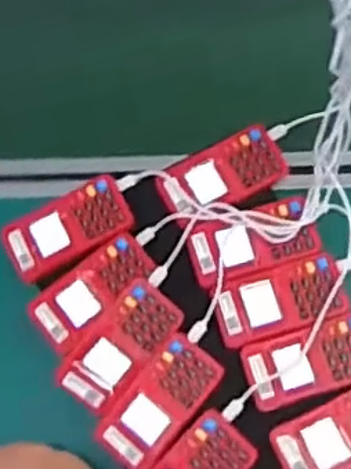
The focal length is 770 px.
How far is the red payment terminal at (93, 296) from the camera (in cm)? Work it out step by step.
Opposite edges: (41, 333), (137, 242)
Actual size ≈ 12.7 cm
Size in the image = √((137 − 41)² + (333 − 242)²) = 132 px
Distance = focal length × actual size / size in the image = 770 × 12.7 / 132 = 74.1 cm
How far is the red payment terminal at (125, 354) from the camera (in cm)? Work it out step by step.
Opposite edges: (165, 296), (70, 396)
Actual size ≈ 12.6 cm
Size in the image = √((165 − 70)² + (396 − 296)²) = 138 px
Distance = focal length × actual size / size in the image = 770 × 12.6 / 138 = 70.3 cm
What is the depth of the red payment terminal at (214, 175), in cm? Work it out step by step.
Opposite edges: (165, 206), (280, 148)
Actual size ≈ 12.7 cm
Size in the image = √((280 − 165)² + (206 − 148)²) = 129 px
Distance = focal length × actual size / size in the image = 770 × 12.7 / 129 = 75.8 cm
